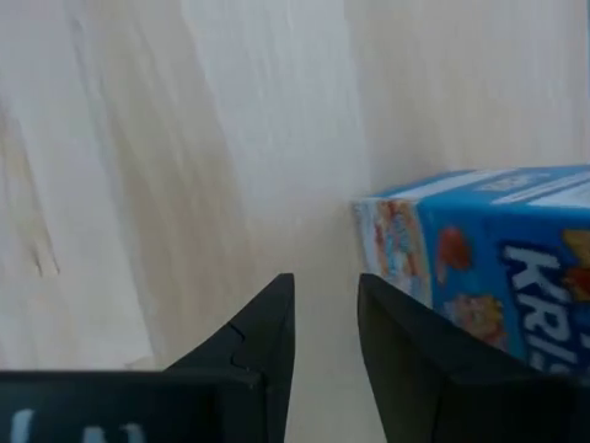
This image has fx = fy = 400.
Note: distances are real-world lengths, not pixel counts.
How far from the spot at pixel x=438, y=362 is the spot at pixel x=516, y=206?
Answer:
Measured point to point, the spot at pixel x=516, y=206 and the spot at pixel x=438, y=362 are 35 millimetres apart.
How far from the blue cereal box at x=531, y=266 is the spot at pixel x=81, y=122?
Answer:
Measured point to point, the spot at pixel x=81, y=122 and the blue cereal box at x=531, y=266 are 263 millimetres apart.
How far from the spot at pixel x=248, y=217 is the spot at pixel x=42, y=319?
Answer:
Measured point to point, the spot at pixel x=42, y=319 and the spot at pixel x=248, y=217 are 203 millimetres apart.
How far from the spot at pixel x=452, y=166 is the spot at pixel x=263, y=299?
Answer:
Measured point to point, the spot at pixel x=263, y=299 and the spot at pixel x=452, y=166 are 103 millimetres apart.
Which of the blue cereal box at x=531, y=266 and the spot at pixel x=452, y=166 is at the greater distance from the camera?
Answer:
Between the spot at pixel x=452, y=166 and the blue cereal box at x=531, y=266, the one that lies farther from the camera is the spot at pixel x=452, y=166.
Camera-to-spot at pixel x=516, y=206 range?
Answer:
The distance between the lens and the spot at pixel x=516, y=206 is 76 millimetres.
